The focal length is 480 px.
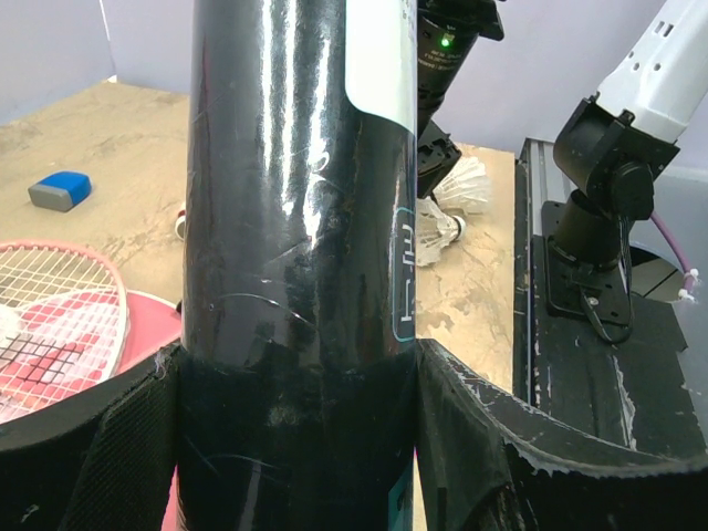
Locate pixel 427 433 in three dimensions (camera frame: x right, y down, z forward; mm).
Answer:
(19, 43, 123)

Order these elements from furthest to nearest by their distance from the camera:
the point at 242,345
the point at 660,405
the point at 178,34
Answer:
the point at 178,34
the point at 660,405
the point at 242,345

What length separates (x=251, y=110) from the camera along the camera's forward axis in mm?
111

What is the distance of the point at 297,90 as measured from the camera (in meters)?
0.11

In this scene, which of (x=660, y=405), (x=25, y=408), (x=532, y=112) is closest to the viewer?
(x=25, y=408)

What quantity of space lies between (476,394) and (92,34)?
0.92m

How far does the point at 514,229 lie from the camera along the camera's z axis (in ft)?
1.78

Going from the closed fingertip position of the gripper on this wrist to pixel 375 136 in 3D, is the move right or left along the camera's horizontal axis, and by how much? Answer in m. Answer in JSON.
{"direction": "right", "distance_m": 0.018}

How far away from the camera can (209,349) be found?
11.2 cm

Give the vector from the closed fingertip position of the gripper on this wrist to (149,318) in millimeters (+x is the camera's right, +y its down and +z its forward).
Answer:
(-145, 14, 213)

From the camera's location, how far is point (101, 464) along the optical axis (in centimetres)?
8.5

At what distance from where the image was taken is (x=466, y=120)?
0.74 m

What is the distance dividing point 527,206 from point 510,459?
0.55m

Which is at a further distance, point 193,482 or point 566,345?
point 566,345

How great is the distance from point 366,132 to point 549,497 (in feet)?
0.28

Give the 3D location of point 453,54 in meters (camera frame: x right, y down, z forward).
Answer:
(0.066, -0.142, 0.322)

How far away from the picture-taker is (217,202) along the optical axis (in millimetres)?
113

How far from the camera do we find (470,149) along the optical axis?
2.326 ft

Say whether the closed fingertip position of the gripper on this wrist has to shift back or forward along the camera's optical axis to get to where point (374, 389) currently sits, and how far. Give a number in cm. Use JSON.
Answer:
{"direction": "back", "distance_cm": 3.4}

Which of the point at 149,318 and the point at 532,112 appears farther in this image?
the point at 532,112

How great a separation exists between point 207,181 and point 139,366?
0.159 ft

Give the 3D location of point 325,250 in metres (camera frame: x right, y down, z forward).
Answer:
(-0.007, -0.003, 0.110)

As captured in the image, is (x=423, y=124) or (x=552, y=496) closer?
(x=552, y=496)

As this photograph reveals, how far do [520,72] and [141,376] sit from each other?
70.5cm

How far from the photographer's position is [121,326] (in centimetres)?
33.0

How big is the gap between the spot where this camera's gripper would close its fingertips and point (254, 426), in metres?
0.04

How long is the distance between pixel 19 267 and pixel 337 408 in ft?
1.40
